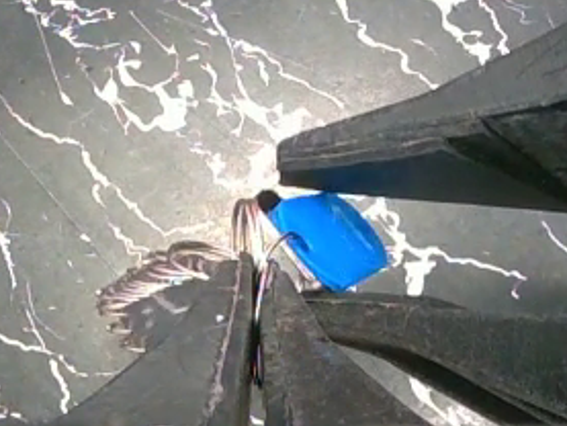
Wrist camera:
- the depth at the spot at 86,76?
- About 35.5 centimetres from the camera.
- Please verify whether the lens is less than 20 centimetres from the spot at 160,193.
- No
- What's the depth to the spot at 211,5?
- The depth is 36.6 centimetres.
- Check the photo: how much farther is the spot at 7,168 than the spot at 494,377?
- Roughly 21.5 centimetres.
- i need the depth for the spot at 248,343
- It's roughly 11.0 centimetres from the lens.
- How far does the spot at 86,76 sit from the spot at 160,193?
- Straight line: 6.3 centimetres.
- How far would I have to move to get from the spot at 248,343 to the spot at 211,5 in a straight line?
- Close to 28.1 centimetres.
